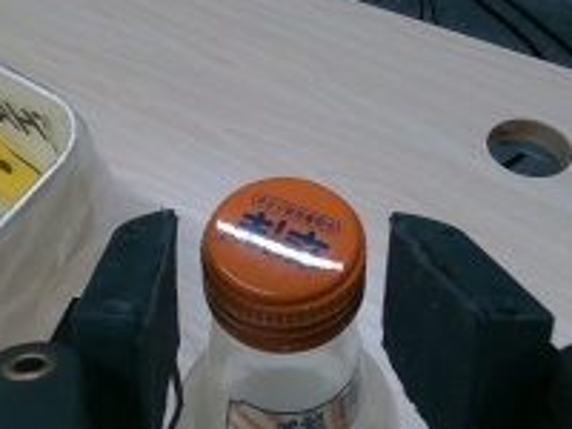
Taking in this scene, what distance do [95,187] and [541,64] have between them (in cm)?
34.5

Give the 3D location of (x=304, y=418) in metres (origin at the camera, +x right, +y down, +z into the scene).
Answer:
(0.003, 0.036, 0.110)

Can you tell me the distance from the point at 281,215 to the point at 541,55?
1.470 m

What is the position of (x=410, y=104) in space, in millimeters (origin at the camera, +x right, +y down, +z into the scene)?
(82, -73, 423)

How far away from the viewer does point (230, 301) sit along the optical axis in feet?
0.285

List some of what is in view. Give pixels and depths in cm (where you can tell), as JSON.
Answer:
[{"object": "orange cap", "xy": [281, 258], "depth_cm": 8.8}, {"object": "small clear bottle", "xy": [281, 424]}]

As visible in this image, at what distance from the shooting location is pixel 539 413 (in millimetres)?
76

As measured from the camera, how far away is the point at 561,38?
144.4 cm

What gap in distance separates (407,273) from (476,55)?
1.310 feet

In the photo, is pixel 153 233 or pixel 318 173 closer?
pixel 153 233

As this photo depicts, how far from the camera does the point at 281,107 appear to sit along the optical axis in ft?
1.392

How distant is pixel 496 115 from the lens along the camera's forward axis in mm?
415

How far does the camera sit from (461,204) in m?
0.370

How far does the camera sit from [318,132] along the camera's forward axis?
0.408 metres

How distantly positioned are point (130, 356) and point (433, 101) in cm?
38.4

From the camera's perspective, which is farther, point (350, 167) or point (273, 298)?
point (350, 167)

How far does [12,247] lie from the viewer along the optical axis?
0.191 metres

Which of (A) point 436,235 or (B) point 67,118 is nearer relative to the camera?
(A) point 436,235
